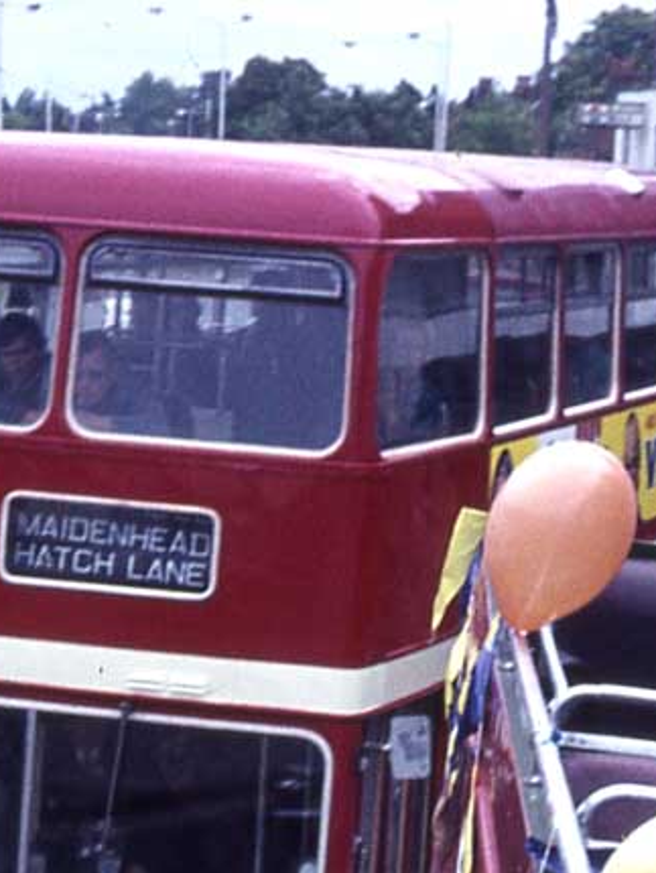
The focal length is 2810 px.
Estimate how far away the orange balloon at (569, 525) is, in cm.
542.2
